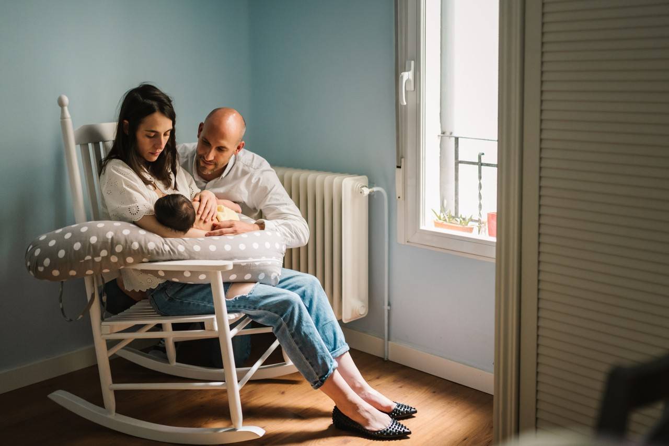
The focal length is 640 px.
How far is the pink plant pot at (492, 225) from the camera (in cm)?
222.9
